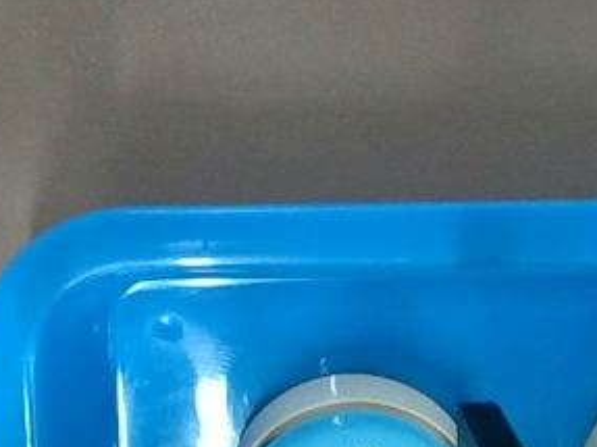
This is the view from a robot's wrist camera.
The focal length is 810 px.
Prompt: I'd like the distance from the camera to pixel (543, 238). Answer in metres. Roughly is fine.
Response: I'd estimate 0.17 metres.

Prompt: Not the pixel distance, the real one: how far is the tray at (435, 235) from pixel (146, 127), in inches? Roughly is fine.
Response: That's roughly 3 inches.

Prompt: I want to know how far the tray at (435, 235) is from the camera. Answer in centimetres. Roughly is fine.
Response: About 17 centimetres from the camera.

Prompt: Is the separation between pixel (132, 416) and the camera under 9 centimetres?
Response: No

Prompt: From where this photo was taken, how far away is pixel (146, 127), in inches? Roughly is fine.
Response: I'd say 8 inches.

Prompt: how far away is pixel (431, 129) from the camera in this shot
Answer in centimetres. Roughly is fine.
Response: Its depth is about 20 centimetres.

